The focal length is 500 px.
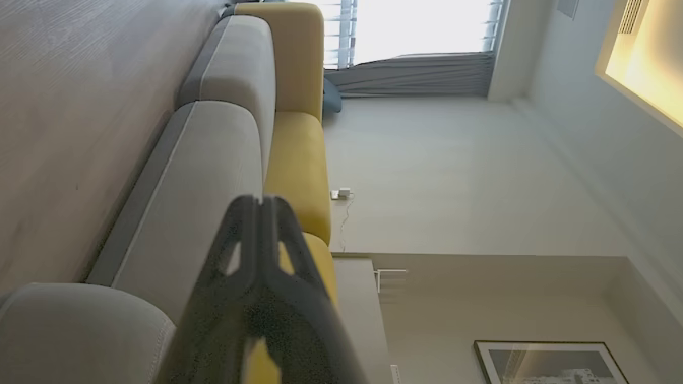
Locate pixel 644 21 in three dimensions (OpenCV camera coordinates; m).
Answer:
(1.990, -1.130, 3.453)

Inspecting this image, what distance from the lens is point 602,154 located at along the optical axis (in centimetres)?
362.2

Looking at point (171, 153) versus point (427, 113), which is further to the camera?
point (427, 113)

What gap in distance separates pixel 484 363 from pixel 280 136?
1.53m

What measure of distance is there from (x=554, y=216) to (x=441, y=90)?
1.71m

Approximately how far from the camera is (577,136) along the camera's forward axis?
12.748ft

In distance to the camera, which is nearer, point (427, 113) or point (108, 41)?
point (108, 41)

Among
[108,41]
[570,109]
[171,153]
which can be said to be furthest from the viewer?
[570,109]

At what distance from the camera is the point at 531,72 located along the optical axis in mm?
4464

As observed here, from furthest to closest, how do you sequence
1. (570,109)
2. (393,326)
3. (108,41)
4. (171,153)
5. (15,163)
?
(570,109)
(393,326)
(171,153)
(108,41)
(15,163)

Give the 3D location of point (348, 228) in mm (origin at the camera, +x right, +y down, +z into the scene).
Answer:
(25, 190, 2726)

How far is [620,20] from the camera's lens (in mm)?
3478

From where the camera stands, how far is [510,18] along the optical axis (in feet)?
13.67

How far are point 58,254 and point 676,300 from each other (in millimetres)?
2815

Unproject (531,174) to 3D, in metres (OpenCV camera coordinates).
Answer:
(1.237, -0.126, 3.498)

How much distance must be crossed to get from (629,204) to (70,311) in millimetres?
3449

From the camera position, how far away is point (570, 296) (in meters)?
3.01

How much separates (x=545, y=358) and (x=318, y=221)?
4.317 ft

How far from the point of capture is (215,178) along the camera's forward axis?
53.11 inches

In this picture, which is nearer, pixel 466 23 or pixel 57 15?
pixel 57 15

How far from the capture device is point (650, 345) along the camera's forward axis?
107.52 inches

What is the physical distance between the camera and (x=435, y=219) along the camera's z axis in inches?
114.65

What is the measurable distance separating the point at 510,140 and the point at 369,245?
180.4cm
